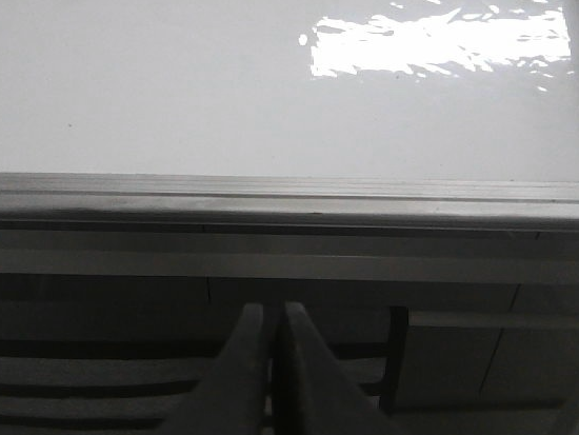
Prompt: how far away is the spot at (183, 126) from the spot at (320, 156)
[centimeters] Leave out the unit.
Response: 7

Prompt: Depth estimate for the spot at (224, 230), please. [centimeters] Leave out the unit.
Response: 25

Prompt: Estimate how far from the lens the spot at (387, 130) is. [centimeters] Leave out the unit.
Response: 25

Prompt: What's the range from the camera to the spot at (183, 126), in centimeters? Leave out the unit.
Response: 25

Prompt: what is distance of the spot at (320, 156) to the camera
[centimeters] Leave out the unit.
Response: 25

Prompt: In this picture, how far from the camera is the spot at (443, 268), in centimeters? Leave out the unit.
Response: 27

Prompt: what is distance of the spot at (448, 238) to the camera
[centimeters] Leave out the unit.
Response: 25

